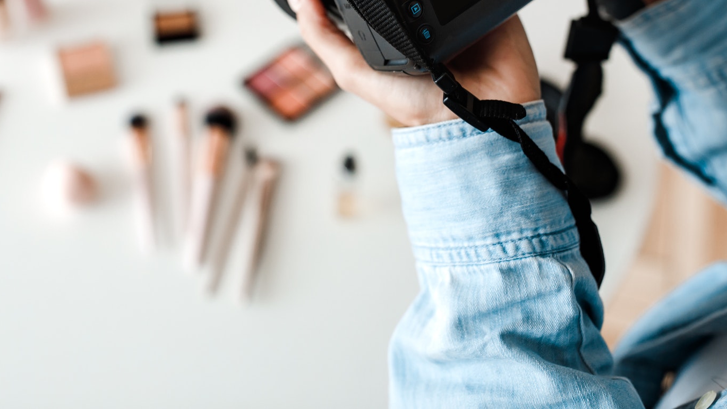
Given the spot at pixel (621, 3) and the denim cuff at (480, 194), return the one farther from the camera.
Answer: The spot at pixel (621, 3)
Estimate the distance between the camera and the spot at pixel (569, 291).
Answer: 20.3 in
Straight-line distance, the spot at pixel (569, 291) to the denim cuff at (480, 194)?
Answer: 2.4 in
